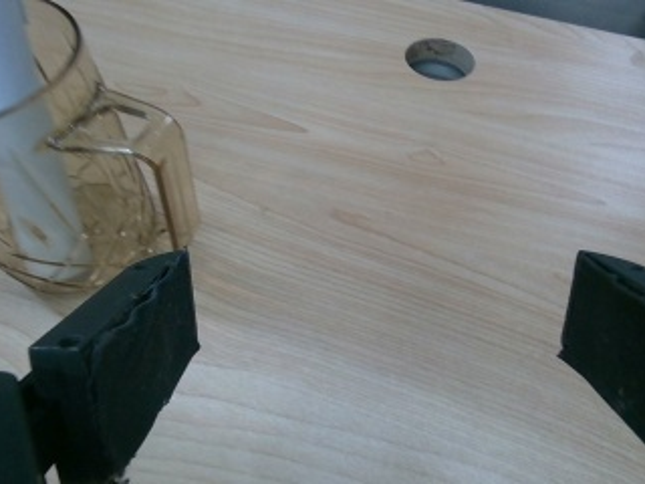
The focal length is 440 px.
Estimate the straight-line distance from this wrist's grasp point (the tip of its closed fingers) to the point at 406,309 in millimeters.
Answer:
98

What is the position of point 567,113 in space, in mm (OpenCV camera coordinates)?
(159, -83, 277)

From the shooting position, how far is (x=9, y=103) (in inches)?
6.23

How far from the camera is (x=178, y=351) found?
0.086m

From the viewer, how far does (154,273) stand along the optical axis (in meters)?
0.081

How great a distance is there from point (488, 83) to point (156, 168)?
238 millimetres

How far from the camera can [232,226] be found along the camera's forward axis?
22.9 centimetres

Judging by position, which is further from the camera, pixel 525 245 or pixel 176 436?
pixel 525 245

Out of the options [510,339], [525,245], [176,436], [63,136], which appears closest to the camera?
[63,136]

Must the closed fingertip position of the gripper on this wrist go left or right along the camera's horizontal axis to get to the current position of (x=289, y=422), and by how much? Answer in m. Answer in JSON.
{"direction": "left", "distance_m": 0.027}

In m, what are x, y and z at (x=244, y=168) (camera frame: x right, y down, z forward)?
(-0.044, -0.042, 0.250)

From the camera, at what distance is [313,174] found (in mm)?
248

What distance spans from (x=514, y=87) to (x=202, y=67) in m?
0.212

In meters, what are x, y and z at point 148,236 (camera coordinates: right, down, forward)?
(-0.083, -0.002, 0.213)

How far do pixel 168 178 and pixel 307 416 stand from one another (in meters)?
0.106

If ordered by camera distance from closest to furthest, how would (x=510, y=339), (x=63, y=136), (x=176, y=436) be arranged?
(x=63, y=136)
(x=176, y=436)
(x=510, y=339)

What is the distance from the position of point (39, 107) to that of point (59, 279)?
8.7cm

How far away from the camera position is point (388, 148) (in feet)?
0.849

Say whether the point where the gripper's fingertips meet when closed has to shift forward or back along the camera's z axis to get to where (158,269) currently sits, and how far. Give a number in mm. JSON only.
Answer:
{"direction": "back", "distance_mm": 29}

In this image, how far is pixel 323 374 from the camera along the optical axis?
0.187 m

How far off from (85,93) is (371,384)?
0.152 meters

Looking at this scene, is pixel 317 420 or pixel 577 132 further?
pixel 577 132

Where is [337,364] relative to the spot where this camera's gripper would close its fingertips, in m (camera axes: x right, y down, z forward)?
(-0.007, 0.046, 0.077)

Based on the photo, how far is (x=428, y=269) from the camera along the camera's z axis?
0.215 meters

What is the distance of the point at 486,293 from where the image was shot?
208mm

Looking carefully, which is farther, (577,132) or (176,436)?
(577,132)

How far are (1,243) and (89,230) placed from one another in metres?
0.029
